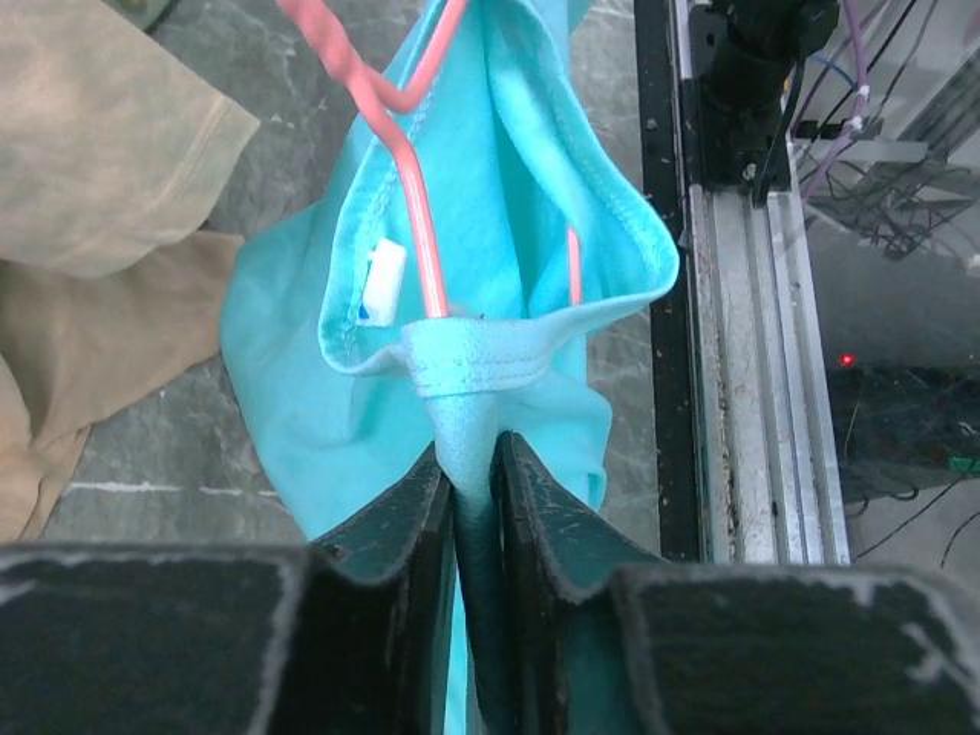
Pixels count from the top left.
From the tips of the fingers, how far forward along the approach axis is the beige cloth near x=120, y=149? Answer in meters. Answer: ~0.132 meters.
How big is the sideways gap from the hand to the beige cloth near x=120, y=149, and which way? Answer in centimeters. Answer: Left by 14.7 centimeters.
